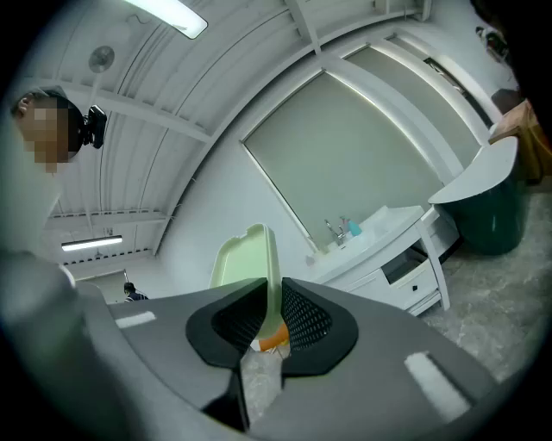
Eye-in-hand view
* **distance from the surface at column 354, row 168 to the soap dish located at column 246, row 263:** 141.5 cm
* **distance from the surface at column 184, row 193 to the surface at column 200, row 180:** 55.6 cm
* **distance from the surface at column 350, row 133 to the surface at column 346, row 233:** 105.0 cm
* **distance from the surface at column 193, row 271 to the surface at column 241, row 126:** 253.1 cm
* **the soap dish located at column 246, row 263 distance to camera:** 14.8 cm
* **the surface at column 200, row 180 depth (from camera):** 185.8 cm
